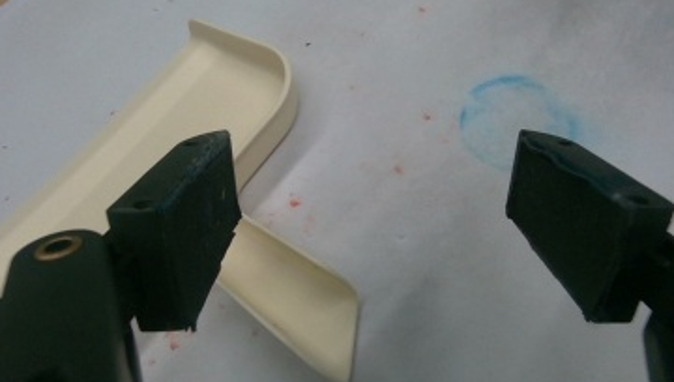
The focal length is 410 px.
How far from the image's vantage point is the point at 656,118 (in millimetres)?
152

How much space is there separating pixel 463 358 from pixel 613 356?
44mm

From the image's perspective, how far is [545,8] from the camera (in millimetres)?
192

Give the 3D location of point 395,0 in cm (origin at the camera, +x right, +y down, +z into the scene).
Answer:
(3.3, -10.5, 22.1)

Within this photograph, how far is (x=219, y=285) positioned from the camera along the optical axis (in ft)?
0.536

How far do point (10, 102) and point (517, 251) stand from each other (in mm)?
308

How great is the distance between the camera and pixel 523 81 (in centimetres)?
17.5

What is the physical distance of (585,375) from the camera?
11.9 centimetres

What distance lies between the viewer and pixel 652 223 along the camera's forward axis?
0.069 m

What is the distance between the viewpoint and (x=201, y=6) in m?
0.266

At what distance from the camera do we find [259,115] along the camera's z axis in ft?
0.662

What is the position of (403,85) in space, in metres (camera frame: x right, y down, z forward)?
(0.032, -0.050, 0.191)

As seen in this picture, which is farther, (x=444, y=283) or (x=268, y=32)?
(x=268, y=32)

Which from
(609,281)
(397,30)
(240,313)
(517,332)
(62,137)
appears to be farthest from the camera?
(62,137)

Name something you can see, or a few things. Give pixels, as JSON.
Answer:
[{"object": "ring", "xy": [515, 132]}]

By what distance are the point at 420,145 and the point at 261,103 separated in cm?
8.3

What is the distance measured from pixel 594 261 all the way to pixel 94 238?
9.4cm

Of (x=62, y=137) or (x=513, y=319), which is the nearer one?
(x=513, y=319)
